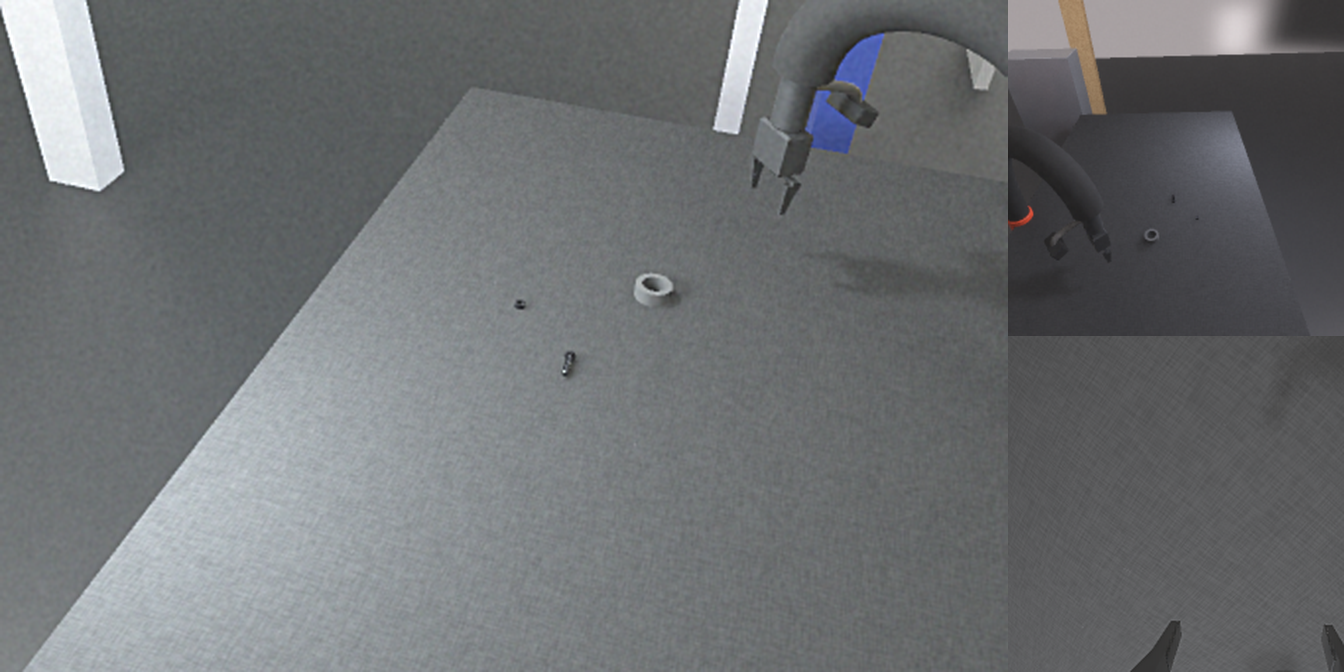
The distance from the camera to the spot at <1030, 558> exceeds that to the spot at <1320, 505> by 0.083 meters.
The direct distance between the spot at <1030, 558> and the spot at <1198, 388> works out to 0.222 meters.
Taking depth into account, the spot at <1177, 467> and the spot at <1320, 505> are 0.105 meters apart.
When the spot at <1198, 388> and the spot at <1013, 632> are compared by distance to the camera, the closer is the spot at <1198, 388>.
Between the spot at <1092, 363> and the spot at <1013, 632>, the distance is 0.318 meters.
